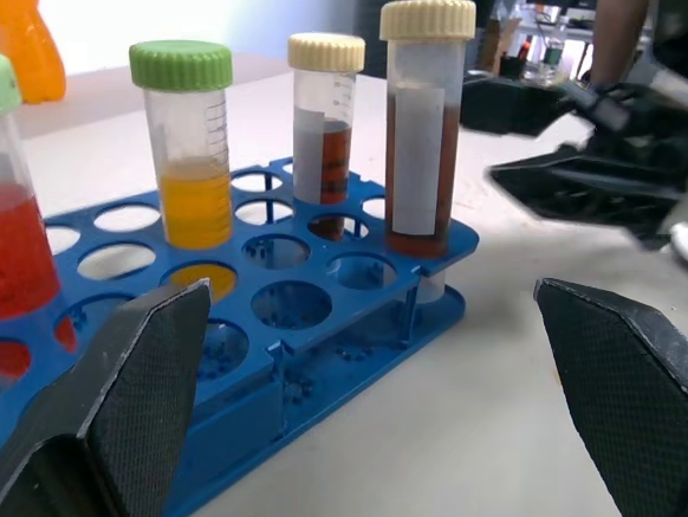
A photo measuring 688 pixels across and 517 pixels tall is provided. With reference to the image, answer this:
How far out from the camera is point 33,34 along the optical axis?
461 mm

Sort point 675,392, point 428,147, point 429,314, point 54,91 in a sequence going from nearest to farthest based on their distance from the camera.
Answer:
point 675,392, point 428,147, point 429,314, point 54,91

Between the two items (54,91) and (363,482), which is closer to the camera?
(363,482)

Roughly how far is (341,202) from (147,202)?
9.4cm

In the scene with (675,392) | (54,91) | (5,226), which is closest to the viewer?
(675,392)

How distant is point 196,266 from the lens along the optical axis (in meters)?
0.182

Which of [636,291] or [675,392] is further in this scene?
[636,291]

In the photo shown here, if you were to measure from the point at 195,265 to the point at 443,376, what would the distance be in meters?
0.111

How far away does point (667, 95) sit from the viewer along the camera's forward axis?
0.641 feet

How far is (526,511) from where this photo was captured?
14.6cm

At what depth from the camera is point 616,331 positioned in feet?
0.243

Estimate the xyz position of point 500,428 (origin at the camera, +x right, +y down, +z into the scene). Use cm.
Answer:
(5.8, 6.3, 17.5)

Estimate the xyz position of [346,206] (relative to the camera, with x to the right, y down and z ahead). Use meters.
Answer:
(0.002, -0.026, 0.231)

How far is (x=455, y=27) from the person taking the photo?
6.33 inches

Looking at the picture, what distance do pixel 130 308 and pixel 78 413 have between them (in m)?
0.022

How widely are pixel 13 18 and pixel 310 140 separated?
42.6 centimetres

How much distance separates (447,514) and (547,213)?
4.36 inches

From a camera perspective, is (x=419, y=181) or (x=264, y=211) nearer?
(x=419, y=181)

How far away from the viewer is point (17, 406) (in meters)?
0.116

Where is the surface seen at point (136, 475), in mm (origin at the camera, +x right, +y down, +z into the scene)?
(-29, 30, 64)

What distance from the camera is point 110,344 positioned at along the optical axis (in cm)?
6.5

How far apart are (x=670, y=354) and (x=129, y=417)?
0.250 ft

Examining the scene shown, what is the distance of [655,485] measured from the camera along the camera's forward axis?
0.217ft
